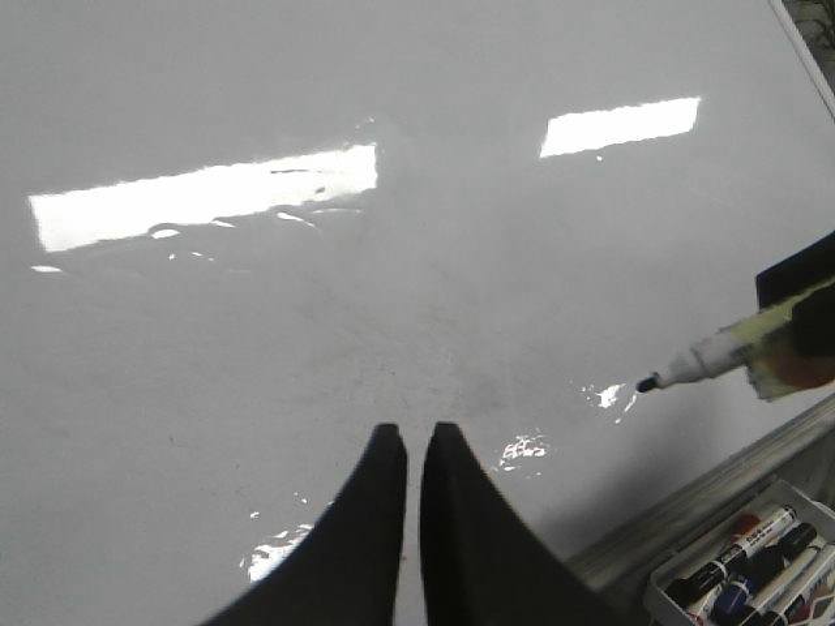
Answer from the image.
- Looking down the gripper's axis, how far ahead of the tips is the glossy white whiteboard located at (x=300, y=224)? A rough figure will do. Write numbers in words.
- Eight inches.
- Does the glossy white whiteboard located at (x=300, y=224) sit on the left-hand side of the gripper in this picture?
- Yes.
